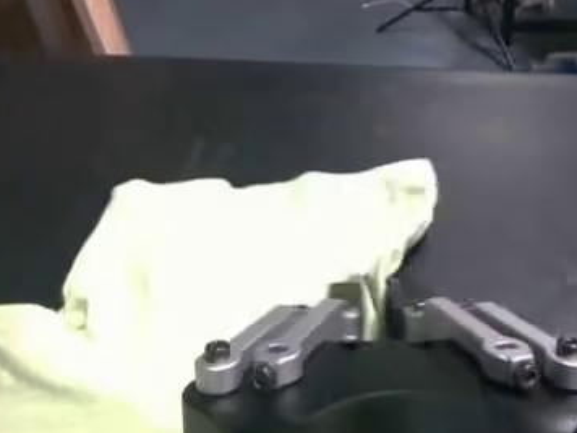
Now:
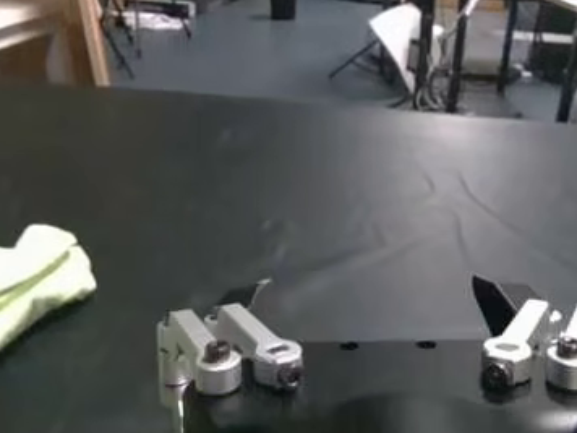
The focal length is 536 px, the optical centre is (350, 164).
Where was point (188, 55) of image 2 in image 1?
out of view
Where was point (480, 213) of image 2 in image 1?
out of view
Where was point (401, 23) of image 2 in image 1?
out of view
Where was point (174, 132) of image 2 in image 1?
[111, 151]
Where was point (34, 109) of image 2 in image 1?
out of view
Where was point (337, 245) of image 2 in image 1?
out of view
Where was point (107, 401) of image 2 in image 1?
out of view
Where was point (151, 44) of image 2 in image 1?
out of view
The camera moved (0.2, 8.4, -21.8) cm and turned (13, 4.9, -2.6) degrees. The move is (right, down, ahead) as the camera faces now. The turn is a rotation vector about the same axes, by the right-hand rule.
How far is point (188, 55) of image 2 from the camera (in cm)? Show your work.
Same point in image 1: out of view, so can't triangulate
Depth by eye ≈ 376.8 cm
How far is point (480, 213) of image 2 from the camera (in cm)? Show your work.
Same point in image 1: out of view, so can't triangulate
Depth by eye ≈ 40.2 cm
